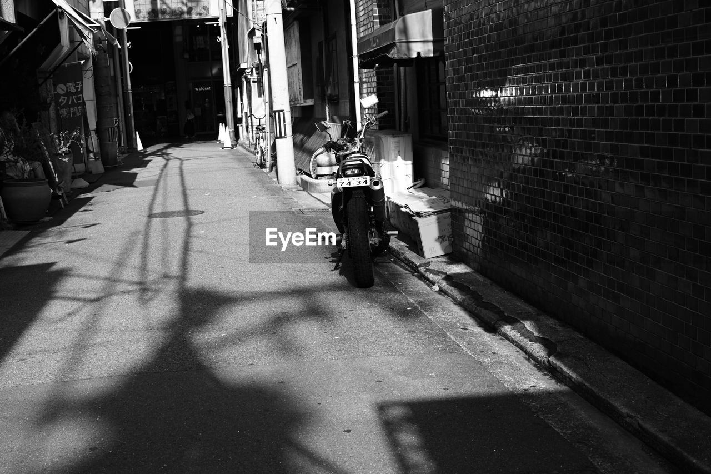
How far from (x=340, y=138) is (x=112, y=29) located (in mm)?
29084

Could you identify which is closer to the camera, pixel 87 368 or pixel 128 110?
pixel 87 368

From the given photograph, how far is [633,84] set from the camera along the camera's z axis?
455 cm

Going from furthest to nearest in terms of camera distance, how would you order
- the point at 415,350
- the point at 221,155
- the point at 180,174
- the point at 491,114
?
the point at 221,155 > the point at 180,174 > the point at 491,114 > the point at 415,350

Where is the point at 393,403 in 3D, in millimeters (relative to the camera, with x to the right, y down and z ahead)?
(234, 1021, 4637)

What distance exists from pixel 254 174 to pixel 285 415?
650 inches

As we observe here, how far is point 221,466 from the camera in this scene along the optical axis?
3877mm

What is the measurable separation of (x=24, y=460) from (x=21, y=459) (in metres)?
0.03

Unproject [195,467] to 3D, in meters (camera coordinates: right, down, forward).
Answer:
(-0.82, 1.18, 3.88)

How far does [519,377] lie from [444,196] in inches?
176

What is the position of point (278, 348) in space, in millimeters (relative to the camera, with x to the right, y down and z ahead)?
(-592, 859, 5805)

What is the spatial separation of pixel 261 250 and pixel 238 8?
31383mm

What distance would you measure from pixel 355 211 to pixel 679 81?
12.5 feet

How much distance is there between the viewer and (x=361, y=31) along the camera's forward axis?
13.7 meters

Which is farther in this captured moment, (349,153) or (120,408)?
(349,153)

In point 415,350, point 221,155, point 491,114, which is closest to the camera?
point 415,350

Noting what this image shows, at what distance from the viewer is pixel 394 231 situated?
987 cm

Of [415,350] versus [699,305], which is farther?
[415,350]

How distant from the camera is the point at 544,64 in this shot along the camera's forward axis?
18.8ft

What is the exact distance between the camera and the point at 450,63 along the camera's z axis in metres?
7.89

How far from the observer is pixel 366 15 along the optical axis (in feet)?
43.3

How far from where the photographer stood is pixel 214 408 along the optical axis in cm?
465

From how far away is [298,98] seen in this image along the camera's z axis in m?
22.1
